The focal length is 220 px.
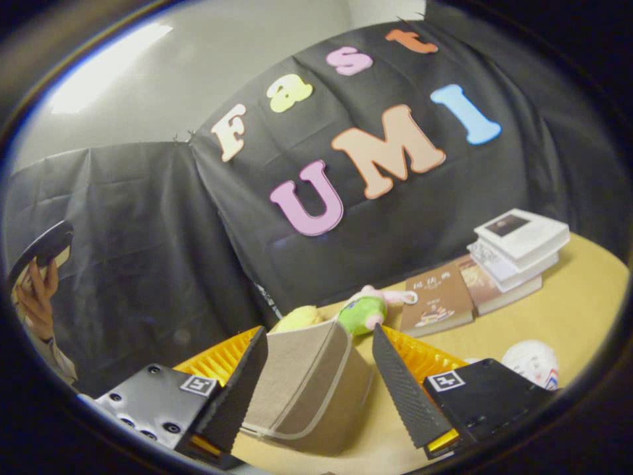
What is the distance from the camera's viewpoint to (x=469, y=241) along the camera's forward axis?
68.1 centimetres

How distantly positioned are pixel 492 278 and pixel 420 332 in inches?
8.95

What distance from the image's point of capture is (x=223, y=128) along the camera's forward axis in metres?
1.151

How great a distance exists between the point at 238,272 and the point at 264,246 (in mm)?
223

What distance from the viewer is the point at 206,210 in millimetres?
1131

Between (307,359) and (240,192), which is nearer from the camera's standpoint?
(307,359)

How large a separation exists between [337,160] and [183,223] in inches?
32.95

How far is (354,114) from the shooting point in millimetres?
772

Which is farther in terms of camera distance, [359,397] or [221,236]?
[221,236]

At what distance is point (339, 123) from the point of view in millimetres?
805

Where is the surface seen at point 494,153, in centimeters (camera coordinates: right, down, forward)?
(65.6, -37.2, 53.7)

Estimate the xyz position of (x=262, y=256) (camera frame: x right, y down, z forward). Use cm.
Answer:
(-28.2, 11.5, 110.5)

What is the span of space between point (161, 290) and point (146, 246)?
243mm

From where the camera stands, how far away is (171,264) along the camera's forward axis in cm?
81.9

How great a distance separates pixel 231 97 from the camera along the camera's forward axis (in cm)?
106.9

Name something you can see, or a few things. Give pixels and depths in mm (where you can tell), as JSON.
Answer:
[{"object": "phone", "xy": [54, 244]}, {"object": "brown book", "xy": [436, 300], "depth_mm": 442}, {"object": "orange ribbed basket", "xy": [423, 356]}, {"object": "tan table", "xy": [562, 316]}, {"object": "beige fabric storage box", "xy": [308, 386], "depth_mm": 195}, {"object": "white ball", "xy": [532, 363]}]

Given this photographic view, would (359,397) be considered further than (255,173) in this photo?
No

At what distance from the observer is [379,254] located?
2.855 feet
